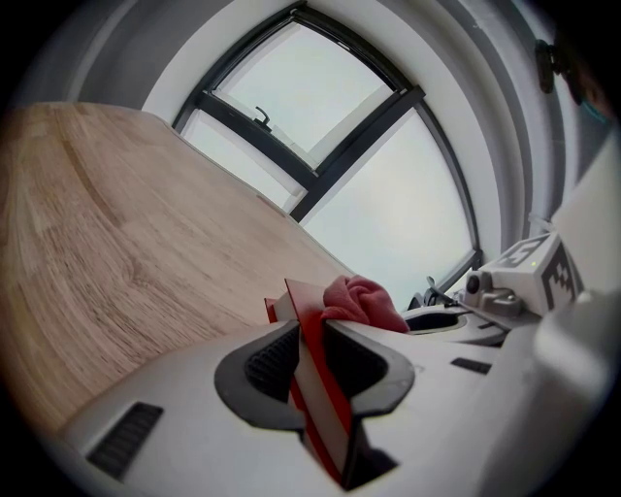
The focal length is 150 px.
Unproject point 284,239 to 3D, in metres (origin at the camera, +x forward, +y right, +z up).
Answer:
(0.355, -0.061, 0.021)

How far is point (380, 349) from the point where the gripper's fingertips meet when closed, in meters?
0.059

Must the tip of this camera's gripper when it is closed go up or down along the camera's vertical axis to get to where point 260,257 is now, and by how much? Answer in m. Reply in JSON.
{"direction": "up", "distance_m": 0.037}

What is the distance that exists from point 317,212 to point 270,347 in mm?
885

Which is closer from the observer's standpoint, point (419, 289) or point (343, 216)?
point (343, 216)

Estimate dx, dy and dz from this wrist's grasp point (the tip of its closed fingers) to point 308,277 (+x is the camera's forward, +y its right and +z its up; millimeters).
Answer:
(190, -11, -7)

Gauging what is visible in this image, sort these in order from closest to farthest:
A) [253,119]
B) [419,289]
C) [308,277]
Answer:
[308,277] < [253,119] < [419,289]

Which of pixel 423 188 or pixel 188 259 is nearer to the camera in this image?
pixel 188 259

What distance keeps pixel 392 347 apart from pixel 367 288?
2.38 inches

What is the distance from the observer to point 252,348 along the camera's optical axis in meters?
0.061

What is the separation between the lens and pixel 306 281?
0.931ft

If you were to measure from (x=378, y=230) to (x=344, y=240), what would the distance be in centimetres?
25.3

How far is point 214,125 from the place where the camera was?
0.599 metres

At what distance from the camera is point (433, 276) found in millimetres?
1199

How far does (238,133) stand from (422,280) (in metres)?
1.842

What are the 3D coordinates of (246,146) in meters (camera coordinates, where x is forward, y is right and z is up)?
(0.669, -0.342, 0.557)

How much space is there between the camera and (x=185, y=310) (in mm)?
99

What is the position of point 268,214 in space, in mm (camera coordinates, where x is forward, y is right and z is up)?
(399, -117, 96)

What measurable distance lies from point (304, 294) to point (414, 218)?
115.0 cm

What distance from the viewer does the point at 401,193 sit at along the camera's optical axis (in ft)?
2.804

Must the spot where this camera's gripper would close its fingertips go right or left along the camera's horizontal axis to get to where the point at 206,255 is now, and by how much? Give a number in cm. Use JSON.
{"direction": "left", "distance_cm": 13.4}

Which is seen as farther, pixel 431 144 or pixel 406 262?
pixel 406 262

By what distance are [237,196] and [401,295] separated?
155.4 cm

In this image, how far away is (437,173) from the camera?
784 mm

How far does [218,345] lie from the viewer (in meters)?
0.060

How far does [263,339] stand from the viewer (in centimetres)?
7.1

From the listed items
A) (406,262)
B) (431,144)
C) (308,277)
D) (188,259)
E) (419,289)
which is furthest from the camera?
(419,289)
